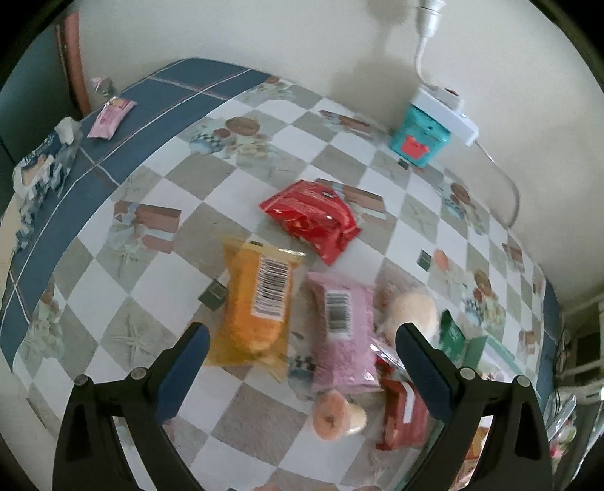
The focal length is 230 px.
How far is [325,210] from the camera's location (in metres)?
0.208

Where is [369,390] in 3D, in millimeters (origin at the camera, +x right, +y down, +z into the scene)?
(58, 113, 171)

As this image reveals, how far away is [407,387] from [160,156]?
38.1 cm

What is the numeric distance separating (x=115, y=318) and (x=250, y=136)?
27.3 cm

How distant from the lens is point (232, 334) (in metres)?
0.149

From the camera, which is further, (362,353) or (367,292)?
(367,292)

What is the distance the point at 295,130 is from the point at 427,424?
1.385 feet

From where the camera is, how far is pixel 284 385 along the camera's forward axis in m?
0.179

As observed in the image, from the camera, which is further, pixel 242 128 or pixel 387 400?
pixel 242 128

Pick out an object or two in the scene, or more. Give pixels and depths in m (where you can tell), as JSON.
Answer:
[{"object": "checked worktop", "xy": [159, 196], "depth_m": 0.217}, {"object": "pink packet", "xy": [342, 332], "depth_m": 0.173}, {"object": "orange packet", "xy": [257, 302], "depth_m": 0.159}, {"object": "small ring-shaped snack", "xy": [356, 419]}, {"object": "crinkled red packet", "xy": [313, 219], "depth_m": 0.211}]

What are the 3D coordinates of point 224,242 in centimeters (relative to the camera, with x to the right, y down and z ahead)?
(-7.3, -1.6, 21.5)

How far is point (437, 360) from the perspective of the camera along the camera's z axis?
7.2 centimetres

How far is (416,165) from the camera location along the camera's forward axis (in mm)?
341

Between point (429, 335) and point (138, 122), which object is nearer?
point (429, 335)

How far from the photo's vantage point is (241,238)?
22.1cm

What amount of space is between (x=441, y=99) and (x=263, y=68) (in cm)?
35.5

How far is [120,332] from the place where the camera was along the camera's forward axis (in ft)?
0.517

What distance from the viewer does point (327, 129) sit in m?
0.321
